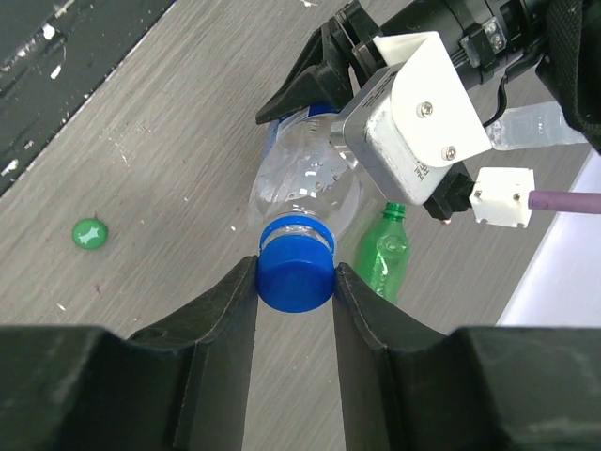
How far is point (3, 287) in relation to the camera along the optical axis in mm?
332

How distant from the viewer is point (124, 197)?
0.37m

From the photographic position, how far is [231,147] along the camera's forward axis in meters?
0.41

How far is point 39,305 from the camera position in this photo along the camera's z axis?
13.63 inches

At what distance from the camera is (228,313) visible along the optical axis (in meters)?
0.09

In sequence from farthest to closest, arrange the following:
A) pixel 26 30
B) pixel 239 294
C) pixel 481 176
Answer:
1. pixel 26 30
2. pixel 481 176
3. pixel 239 294

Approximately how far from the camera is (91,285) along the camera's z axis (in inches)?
14.33

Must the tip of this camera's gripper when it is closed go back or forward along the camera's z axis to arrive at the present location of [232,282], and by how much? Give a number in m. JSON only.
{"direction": "back", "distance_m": 0.033}

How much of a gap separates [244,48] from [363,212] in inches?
9.87

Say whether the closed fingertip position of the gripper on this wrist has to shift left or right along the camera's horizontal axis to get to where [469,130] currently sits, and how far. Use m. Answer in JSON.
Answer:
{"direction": "right", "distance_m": 0.066}

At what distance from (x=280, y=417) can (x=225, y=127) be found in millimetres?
373

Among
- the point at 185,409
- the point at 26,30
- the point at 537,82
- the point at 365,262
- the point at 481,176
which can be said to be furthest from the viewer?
the point at 537,82

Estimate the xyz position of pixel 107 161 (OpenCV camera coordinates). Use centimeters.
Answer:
(-19.0, -6.3, 35.7)

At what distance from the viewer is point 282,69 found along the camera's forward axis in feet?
1.39

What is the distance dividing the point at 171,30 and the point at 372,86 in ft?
1.03

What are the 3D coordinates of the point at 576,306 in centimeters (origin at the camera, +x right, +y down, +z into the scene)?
(47.1, 14.0, 62.4)

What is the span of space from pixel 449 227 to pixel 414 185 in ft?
1.58

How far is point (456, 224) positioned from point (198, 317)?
567 millimetres

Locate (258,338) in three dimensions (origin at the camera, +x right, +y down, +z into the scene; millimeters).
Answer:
(-53, 140, 453)

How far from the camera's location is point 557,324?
0.63m

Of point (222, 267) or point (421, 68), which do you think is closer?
point (421, 68)

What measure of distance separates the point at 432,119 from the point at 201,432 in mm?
117

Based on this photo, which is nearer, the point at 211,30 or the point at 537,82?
the point at 211,30

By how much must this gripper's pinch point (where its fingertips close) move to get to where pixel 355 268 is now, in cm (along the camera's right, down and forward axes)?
(7.5, 4.0, 35.0)

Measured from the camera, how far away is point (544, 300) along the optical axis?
0.67m

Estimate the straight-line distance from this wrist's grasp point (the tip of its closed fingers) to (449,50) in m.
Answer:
0.13

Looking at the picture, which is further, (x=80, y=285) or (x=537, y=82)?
(x=537, y=82)
